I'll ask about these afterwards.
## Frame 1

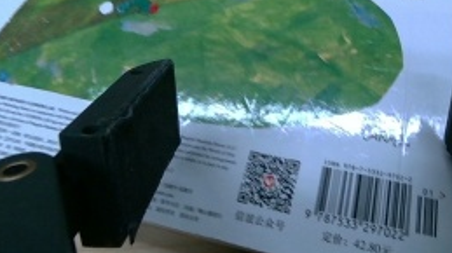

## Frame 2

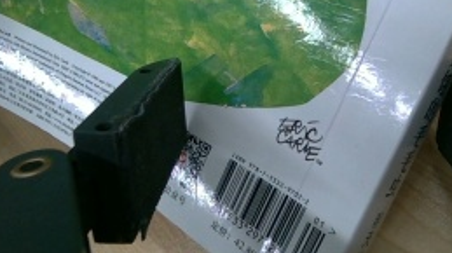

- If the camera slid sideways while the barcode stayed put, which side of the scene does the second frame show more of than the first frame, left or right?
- Right.
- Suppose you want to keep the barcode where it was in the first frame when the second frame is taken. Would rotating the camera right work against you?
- Yes.
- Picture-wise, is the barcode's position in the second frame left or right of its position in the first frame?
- Left.
